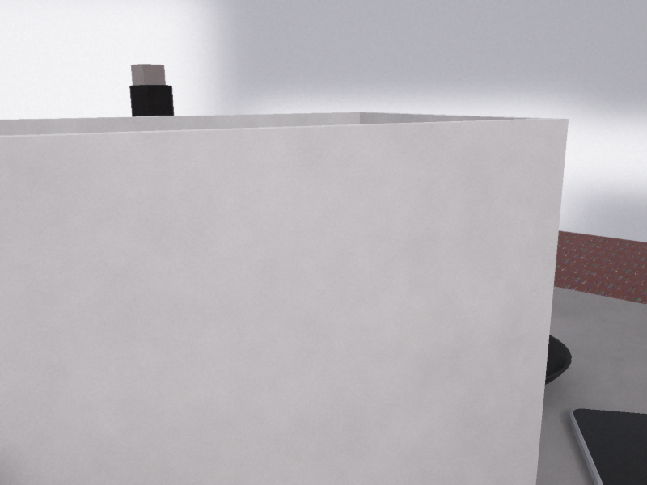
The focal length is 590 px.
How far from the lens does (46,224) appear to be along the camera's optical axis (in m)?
0.198

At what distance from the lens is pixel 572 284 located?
3402 millimetres

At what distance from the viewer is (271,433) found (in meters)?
0.258

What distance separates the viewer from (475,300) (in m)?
0.298

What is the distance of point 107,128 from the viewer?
0.378 meters

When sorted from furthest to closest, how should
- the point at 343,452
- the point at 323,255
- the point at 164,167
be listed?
the point at 343,452 → the point at 323,255 → the point at 164,167

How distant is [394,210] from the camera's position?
263mm

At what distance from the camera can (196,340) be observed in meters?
0.232

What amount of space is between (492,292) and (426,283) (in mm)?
44

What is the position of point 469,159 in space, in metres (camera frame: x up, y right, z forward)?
(0.039, 0.068, 0.277)

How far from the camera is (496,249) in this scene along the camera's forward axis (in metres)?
0.297

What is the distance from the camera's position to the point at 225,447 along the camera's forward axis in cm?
24.8

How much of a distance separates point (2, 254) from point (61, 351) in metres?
0.040

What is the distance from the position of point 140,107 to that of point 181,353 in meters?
2.688

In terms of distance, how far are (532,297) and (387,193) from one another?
0.114 meters

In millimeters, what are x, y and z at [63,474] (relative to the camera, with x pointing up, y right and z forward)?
(-86, -96, 219)

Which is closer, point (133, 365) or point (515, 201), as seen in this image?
point (133, 365)

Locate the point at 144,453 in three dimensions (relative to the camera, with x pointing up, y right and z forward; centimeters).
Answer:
(-8.3, -7.0, 23.2)

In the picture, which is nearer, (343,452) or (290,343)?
(290,343)

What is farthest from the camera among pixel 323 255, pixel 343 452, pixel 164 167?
pixel 343 452

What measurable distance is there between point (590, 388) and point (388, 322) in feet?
0.949

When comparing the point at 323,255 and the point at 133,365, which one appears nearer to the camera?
the point at 133,365

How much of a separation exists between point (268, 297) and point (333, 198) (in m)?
0.050
